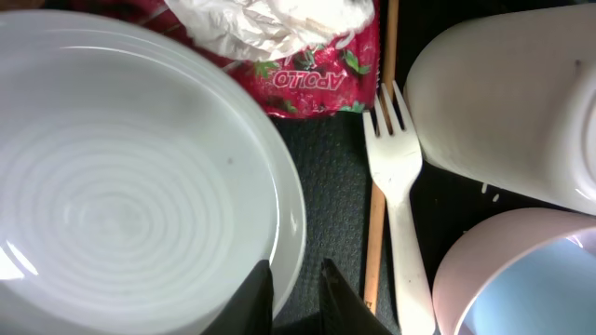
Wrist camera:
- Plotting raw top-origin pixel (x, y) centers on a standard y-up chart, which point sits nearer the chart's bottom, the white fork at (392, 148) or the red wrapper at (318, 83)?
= the red wrapper
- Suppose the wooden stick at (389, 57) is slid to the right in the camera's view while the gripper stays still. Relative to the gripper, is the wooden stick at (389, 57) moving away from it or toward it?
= away from it
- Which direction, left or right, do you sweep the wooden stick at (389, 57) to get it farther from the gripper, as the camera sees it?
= right
